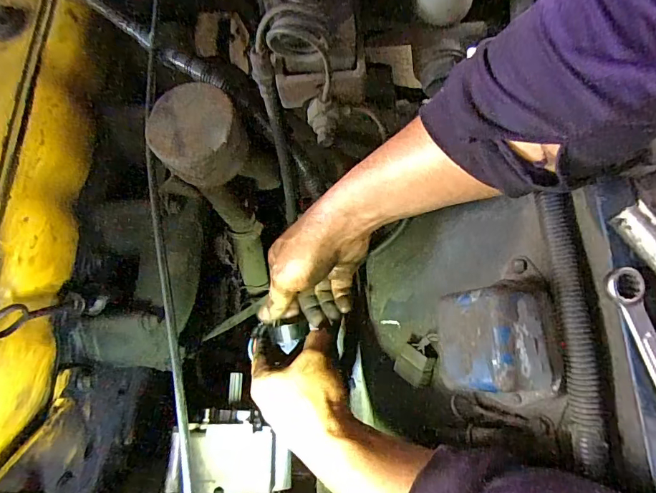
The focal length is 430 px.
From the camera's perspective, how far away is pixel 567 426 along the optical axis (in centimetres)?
26.3

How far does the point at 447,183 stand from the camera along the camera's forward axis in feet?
0.985

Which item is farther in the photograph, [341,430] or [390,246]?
[390,246]

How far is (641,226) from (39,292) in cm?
45.7

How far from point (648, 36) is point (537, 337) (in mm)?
174

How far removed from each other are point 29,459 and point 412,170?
1.209 ft

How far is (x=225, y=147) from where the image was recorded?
1.213 ft

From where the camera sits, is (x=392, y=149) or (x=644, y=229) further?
(x=392, y=149)

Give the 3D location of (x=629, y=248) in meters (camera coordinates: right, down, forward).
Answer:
(0.187, 0.001, 0.265)

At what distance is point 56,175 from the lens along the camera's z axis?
1.309ft

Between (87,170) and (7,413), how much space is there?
230mm

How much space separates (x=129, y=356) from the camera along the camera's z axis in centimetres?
42.5

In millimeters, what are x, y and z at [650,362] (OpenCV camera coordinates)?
(186, 67, 246)

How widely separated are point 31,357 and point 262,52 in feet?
1.021

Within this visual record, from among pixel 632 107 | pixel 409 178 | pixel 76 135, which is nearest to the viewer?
pixel 632 107

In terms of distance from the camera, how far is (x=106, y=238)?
0.445 metres

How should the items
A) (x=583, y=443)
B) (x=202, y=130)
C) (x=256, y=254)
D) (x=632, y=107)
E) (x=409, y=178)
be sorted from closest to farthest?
(x=632, y=107) → (x=583, y=443) → (x=409, y=178) → (x=202, y=130) → (x=256, y=254)

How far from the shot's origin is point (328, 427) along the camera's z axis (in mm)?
315

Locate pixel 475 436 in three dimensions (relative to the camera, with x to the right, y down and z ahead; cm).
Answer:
(10.4, 13.4, 30.3)

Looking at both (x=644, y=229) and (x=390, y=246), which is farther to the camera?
(x=390, y=246)

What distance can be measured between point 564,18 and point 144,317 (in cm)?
40.6

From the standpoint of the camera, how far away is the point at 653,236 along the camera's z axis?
25.3 centimetres

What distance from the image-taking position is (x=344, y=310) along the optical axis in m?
0.421
